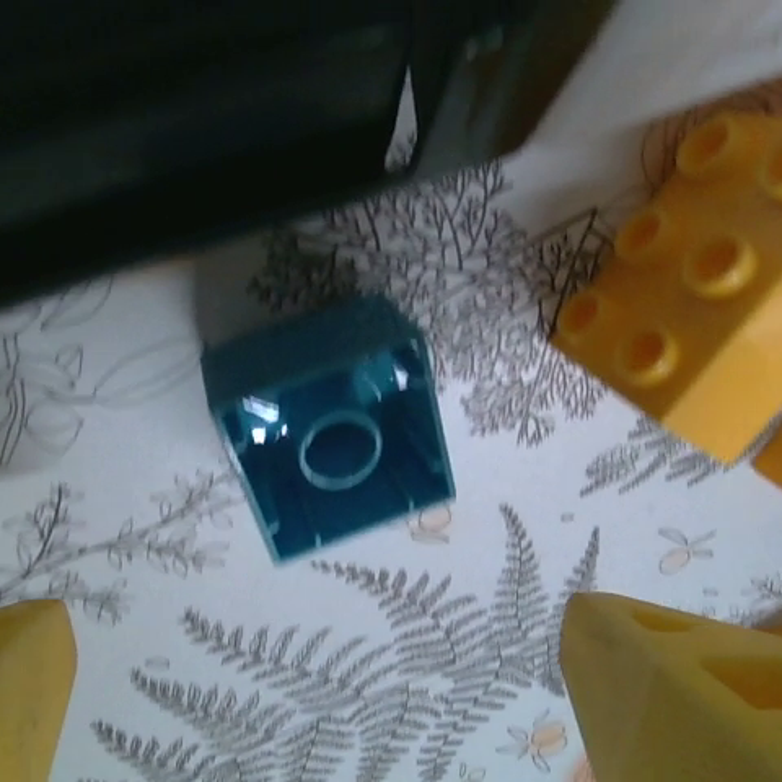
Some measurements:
Which would be the incorrect pick if the instruction was 'take the one on the left in this view', the small blue plastic lego brick at (329, 427) or the orange studded plastic brick at (699, 302)?
(a) the orange studded plastic brick
(b) the small blue plastic lego brick
a
In image pixels, stepping by dx = x of the small blue plastic lego brick at (329, 427) minus x of the orange studded plastic brick at (699, 302) moves you which way, left or right?
(a) left
(b) right
a
